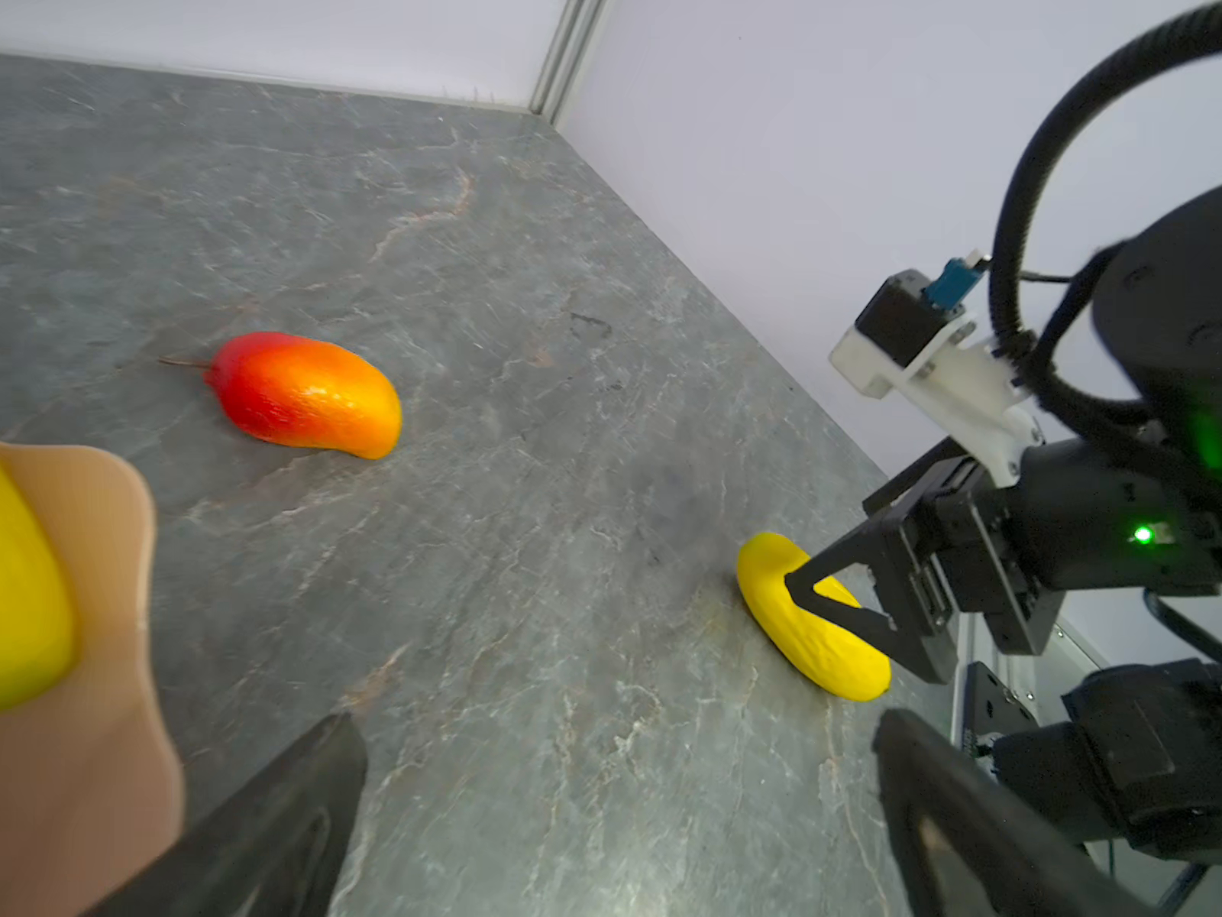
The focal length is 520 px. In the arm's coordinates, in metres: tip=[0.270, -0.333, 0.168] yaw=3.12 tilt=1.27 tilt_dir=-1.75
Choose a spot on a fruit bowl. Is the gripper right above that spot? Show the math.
Fruit bowl: at (30, 804)
Spot straight below the gripper: (410, 869)
Offset right in the picture ≈ -0.107 m
Offset up in the picture ≈ 0.004 m
Picture right, in the arm's axes = (cos(yaw), sin(yaw)) = (cos(3.12), sin(3.12)) = (-1.000, 0.022)
Picture up, in the arm's axes = (-sin(yaw), cos(yaw)) = (-0.022, -1.000)
Move = offset right × picture right + offset up × picture up = -0.107 × (-1.000, 0.022) + 0.004 × (-0.022, -1.000) = (0.107, -0.006) m
Goal = tip + move = (0.270, -0.333) + (0.107, -0.006) = (0.377, -0.339) m
Distance to move = √(0.107² + (-0.006)²) = 0.107 m
Lined up (within 0.02 m)? 0.107 ≥ 0.02, so no
